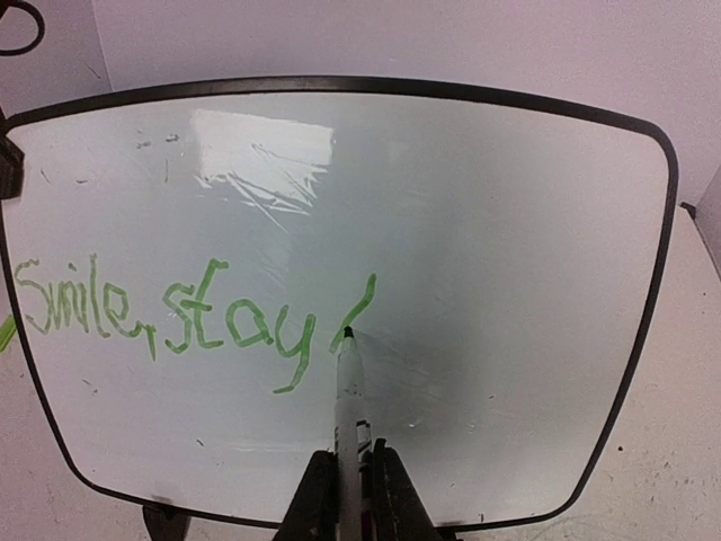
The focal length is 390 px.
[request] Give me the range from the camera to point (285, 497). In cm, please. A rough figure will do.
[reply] 17 cm
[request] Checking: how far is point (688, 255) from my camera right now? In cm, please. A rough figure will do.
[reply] 37 cm
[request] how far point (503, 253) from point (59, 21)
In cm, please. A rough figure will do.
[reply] 89 cm
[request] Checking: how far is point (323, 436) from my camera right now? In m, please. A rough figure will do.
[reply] 0.15 m
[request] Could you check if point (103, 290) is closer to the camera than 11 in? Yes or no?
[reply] yes
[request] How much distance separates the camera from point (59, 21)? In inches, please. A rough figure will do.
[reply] 20 in
